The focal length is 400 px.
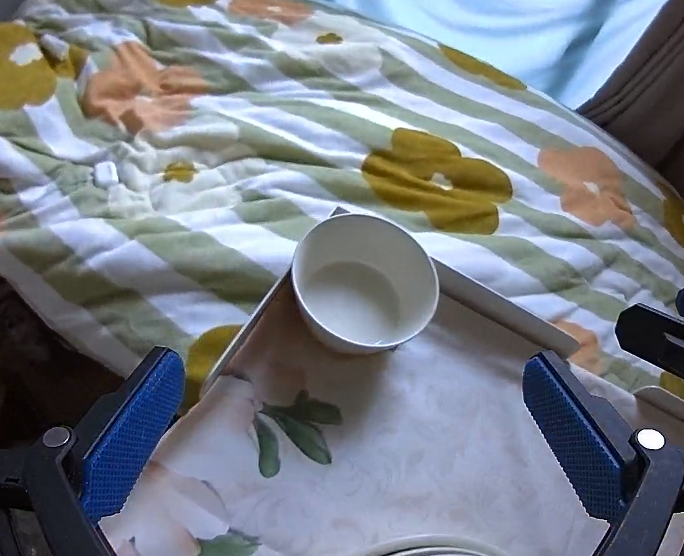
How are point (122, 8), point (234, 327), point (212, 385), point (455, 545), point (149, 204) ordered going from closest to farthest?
1. point (455, 545)
2. point (212, 385)
3. point (234, 327)
4. point (149, 204)
5. point (122, 8)

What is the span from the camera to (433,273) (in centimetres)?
31.1

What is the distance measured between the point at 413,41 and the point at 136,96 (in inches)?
27.49

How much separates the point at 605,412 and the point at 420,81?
0.934 m

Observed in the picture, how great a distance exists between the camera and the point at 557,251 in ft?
2.227

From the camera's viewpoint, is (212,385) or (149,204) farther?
(149,204)

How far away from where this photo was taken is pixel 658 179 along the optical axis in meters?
0.939

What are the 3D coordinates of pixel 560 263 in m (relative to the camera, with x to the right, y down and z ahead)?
(0.399, -0.019, 0.663)

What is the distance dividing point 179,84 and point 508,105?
77.1 cm

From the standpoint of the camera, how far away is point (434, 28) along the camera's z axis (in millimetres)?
1173

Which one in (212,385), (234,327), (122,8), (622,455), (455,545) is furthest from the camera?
(122,8)

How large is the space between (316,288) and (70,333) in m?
0.435

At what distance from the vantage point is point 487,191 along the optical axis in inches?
28.75

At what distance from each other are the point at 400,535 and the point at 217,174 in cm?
58.3

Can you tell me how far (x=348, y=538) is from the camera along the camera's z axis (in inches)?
9.71

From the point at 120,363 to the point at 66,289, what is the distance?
0.136 metres

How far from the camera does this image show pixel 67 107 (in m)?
0.572

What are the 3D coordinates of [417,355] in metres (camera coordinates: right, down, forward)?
(0.063, 0.066, 0.333)

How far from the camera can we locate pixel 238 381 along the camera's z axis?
11.42 inches

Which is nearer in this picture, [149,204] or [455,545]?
[455,545]

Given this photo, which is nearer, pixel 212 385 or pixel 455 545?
pixel 455 545

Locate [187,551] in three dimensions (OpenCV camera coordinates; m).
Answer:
(-0.108, 0.192, 0.217)

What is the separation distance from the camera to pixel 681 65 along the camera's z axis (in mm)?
725
